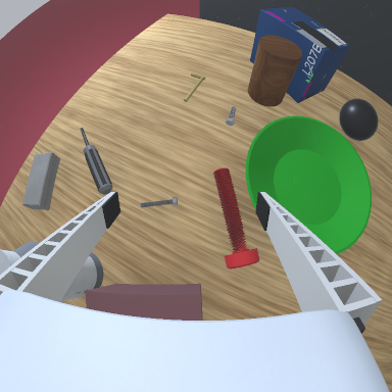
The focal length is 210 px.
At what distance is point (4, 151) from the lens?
0.996m

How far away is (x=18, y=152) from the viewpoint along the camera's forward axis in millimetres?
983

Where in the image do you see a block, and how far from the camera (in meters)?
(41, 180), 0.199 meters

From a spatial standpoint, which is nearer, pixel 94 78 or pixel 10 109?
pixel 94 78

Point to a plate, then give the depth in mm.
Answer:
(311, 178), 211 mm

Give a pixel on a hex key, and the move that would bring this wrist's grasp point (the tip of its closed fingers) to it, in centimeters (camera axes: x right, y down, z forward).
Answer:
[196, 85], offset (0.7, -14.9, 10.3)

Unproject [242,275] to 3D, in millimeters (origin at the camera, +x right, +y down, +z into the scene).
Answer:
(44, 76, 188)

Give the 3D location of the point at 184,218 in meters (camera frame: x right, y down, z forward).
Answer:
(-0.011, 0.021, 0.206)

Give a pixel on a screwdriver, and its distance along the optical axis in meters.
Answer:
(96, 167), 0.206 meters

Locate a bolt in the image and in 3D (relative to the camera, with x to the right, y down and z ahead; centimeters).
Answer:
(160, 202), at (-3.4, 0.6, 20.5)

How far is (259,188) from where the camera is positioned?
0.197 metres

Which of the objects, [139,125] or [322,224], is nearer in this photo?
[322,224]

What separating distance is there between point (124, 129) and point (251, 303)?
238mm

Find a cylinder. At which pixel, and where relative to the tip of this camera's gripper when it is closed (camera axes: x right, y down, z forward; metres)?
[273,69], offset (0.089, -0.139, 0.040)

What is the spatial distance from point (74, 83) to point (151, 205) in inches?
56.55

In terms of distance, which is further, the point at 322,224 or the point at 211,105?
the point at 211,105

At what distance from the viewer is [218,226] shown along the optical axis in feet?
0.665

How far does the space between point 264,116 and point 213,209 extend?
134mm

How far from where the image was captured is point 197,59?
27.5 centimetres

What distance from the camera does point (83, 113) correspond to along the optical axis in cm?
25.0

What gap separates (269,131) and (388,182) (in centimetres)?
20.0

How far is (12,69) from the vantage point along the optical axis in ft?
4.339

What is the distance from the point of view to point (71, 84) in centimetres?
112.5
